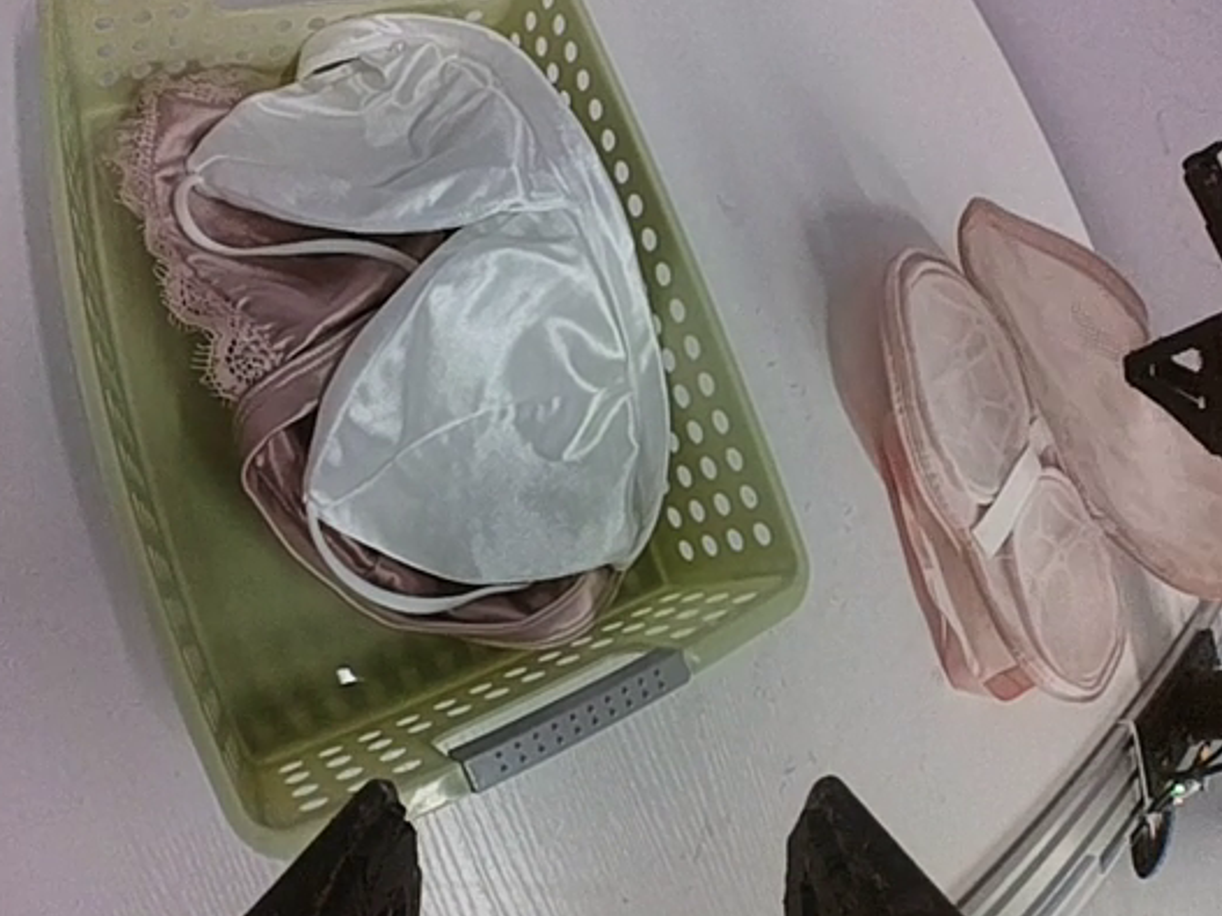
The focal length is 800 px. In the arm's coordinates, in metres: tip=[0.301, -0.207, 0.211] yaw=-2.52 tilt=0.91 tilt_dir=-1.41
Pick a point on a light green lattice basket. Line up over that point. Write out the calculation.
Light green lattice basket: pixel (304, 699)
Where the gripper would land: (338, 729)
Offset right in the image ≈ -0.011 m
Offset up in the image ≈ 0.010 m
Image right, in the arm's axes = (cos(yaw), sin(yaw)) = (cos(-2.52), sin(-2.52)) = (-0.813, -0.582)
Image up, in the arm's axes = (-sin(yaw), cos(yaw)) = (0.582, -0.813)
Move = offset right × image right + offset up × image up = -0.011 × (-0.813, -0.582) + 0.010 × (0.582, -0.813) = (0.015, -0.002) m
Target = tip + move = (0.301, -0.207) + (0.015, -0.002) = (0.316, -0.209) m
Length of the move = √(0.015² + (-0.002)²) = 0.015 m
Lined up to begin with (within 0.02 m)? 0.015 < 0.02, so yes
